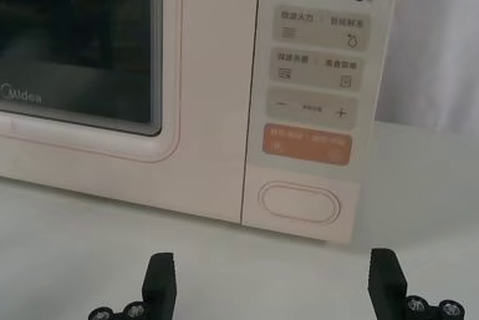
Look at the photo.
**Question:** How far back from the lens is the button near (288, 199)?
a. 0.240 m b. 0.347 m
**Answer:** b.

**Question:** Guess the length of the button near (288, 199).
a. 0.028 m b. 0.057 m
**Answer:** b.

